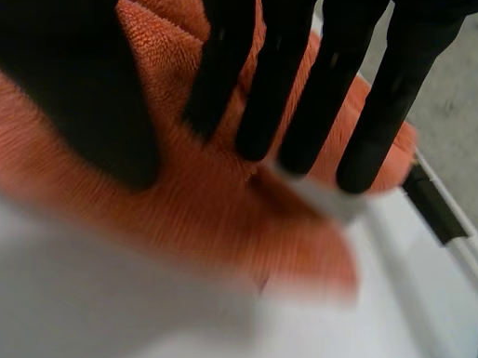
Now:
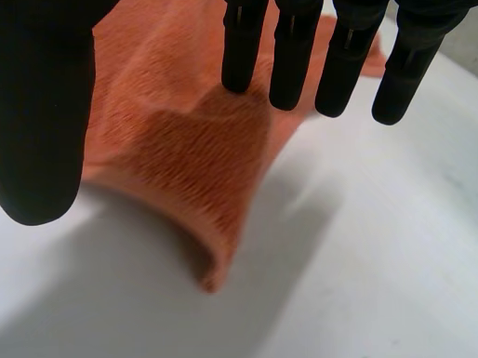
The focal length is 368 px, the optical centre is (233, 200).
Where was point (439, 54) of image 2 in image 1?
[457, 207]
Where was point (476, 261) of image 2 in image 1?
out of view
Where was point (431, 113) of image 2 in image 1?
[433, 271]
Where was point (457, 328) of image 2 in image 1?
out of view
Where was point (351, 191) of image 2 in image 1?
[325, 341]
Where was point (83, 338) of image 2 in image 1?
out of view
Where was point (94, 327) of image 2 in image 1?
out of view
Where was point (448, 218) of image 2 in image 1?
out of view
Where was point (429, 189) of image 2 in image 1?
out of view
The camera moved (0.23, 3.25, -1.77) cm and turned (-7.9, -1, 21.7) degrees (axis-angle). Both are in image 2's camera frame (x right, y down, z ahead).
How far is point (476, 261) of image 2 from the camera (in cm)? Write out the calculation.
Same point in image 1: out of view, so can't triangulate
Estimated depth ≈ 24.1 cm
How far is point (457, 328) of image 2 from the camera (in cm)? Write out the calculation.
Same point in image 1: out of view, so can't triangulate
Estimated depth ≈ 19.5 cm
